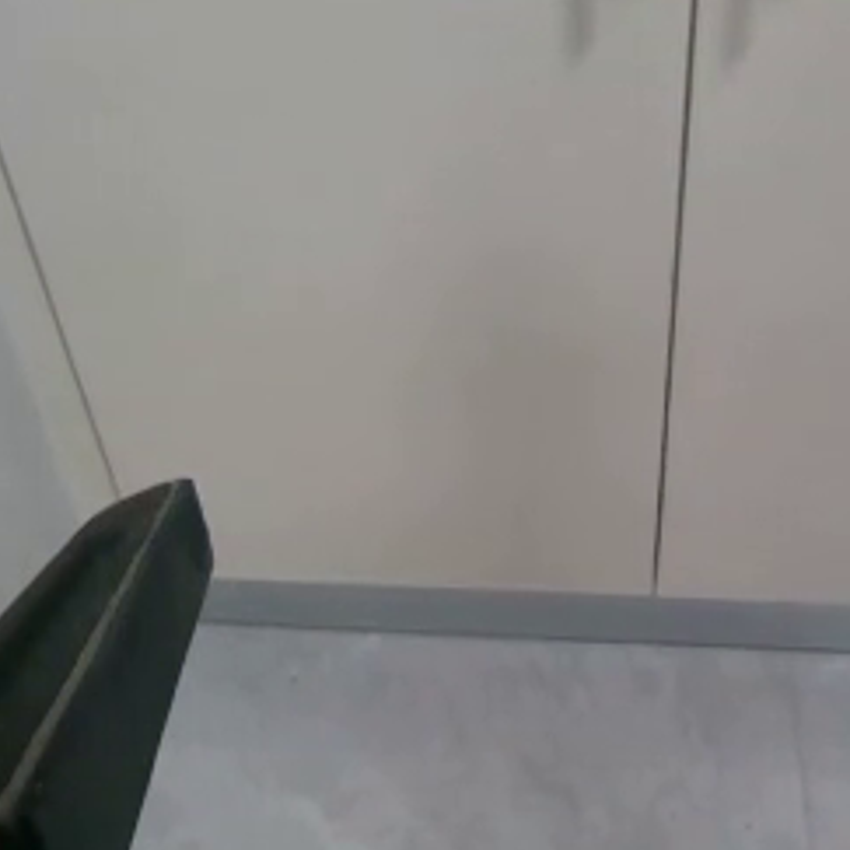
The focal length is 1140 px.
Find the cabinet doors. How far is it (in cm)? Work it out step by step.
Location: (480, 236)
Opposite edges: (47, 255), (669, 255)
Size in the image = 669 - 47 = 622 px
Physical size ≈ 38.1 cm
Distance = focal length * physical size / size in the image = 1140 * 38.1 / 622 = 69.8 cm
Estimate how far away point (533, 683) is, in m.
0.963
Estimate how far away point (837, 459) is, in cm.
78.3
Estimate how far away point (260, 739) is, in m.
0.910
